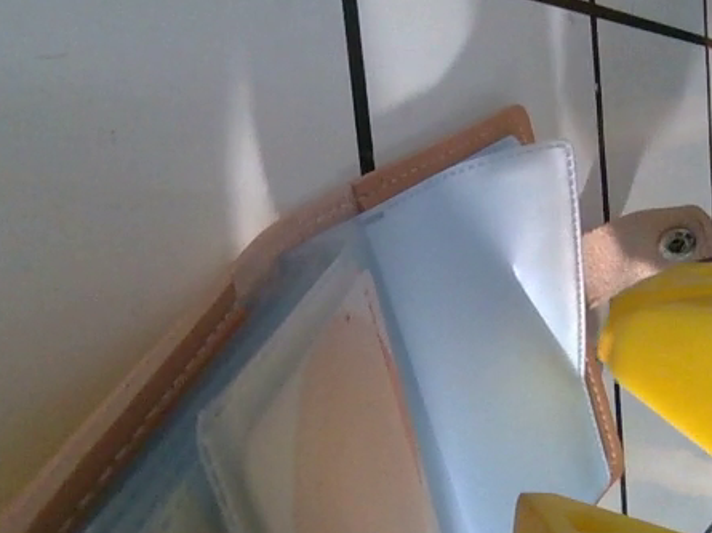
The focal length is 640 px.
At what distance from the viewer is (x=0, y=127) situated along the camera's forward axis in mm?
78

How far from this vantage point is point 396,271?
0.120 metres

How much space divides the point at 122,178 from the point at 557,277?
0.106 meters

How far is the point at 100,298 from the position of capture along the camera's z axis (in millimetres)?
86

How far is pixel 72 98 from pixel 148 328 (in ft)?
0.107

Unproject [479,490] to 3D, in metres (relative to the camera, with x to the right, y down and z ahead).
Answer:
(0.027, 0.049, 0.136)

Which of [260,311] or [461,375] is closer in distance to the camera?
[260,311]

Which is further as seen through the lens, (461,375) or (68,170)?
(461,375)

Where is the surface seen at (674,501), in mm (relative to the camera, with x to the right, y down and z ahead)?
(119, 88, 230)

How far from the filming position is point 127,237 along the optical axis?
3.49 inches

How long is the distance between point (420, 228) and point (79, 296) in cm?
6.5

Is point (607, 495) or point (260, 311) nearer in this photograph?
point (260, 311)

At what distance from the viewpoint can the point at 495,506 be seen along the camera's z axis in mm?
140

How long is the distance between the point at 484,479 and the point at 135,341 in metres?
0.085

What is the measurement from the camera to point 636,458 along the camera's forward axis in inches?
8.10

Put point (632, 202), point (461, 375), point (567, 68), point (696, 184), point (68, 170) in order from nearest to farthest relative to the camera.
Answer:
point (68, 170)
point (461, 375)
point (567, 68)
point (632, 202)
point (696, 184)

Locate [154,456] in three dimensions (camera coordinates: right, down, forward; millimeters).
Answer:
(-26, 24, 79)

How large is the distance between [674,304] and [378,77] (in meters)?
0.072

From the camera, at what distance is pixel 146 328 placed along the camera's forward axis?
0.296ft

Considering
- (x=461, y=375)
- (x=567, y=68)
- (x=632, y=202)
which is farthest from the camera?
(x=632, y=202)

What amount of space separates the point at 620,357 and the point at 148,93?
0.329ft

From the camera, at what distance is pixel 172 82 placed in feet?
0.307

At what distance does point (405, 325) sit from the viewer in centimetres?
12.1
